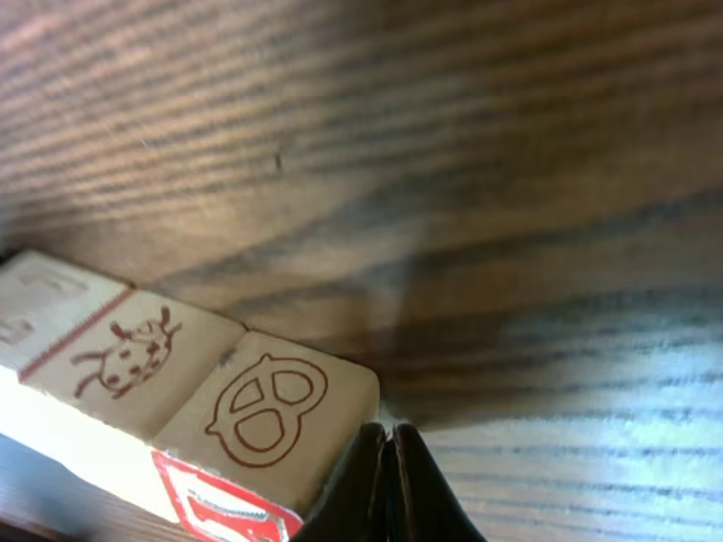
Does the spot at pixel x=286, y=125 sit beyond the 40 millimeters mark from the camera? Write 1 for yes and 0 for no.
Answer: 1
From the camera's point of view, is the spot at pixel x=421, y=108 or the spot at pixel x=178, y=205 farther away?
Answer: The spot at pixel x=178, y=205
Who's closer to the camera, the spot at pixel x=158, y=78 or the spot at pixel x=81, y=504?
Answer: The spot at pixel x=158, y=78
